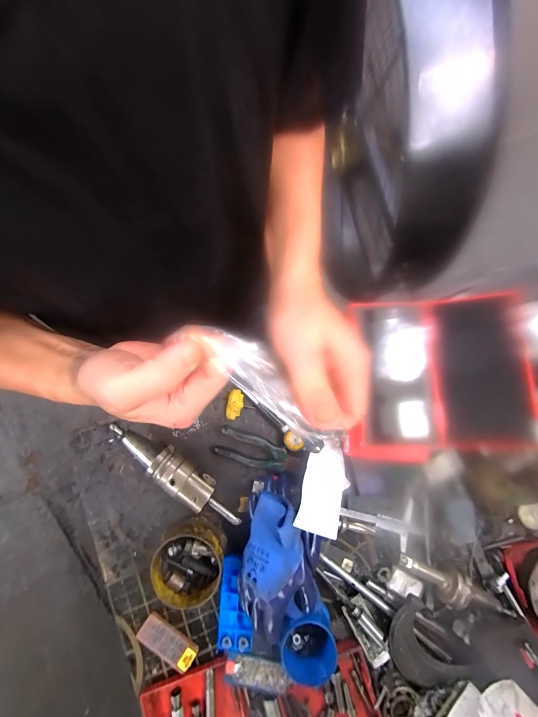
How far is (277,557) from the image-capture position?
0.466m

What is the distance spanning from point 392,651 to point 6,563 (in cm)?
132.0

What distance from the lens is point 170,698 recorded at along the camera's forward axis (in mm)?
486

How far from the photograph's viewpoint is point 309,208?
0.285m

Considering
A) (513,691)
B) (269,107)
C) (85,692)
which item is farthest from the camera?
(85,692)

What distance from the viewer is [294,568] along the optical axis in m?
0.458

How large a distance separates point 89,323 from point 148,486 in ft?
1.228

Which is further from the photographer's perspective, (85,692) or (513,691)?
(85,692)

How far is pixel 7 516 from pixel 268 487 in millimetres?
1294

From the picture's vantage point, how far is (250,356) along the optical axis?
22.5 cm

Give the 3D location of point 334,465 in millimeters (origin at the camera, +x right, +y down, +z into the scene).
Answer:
(114, 185, 532)

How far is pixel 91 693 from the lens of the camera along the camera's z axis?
3.559ft

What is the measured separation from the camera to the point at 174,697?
0.477 meters

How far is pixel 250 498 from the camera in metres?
0.533

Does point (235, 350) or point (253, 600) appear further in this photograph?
point (253, 600)

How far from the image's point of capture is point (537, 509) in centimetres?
54.3

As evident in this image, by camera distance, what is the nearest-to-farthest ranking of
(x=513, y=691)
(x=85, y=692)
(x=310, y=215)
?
(x=310, y=215), (x=513, y=691), (x=85, y=692)

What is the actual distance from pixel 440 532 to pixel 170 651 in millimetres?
497

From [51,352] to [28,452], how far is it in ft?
4.124

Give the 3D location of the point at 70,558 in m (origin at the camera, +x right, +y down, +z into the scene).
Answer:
(-0.731, 0.734, 1.124)

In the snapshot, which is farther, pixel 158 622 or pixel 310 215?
pixel 158 622

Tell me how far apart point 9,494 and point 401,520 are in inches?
55.42

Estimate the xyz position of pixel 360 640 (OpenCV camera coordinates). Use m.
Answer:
(0.151, 0.466, 0.505)
